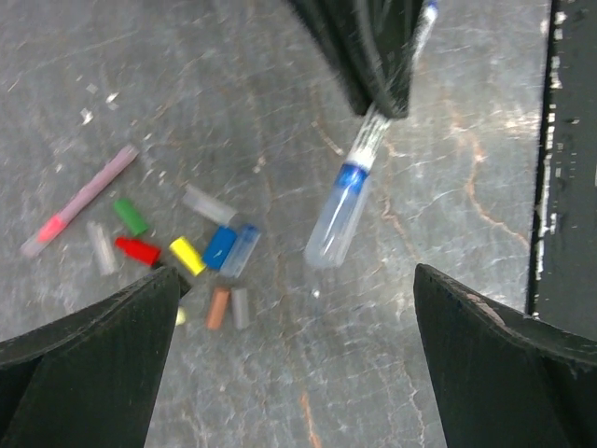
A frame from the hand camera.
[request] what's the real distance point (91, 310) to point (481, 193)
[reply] roughly 28.2 cm
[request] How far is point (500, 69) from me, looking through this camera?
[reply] roughly 30.1 cm
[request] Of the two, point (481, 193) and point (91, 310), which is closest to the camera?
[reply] point (91, 310)
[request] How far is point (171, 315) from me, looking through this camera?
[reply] roughly 13.9 cm
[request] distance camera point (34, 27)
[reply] roughly 31.6 cm
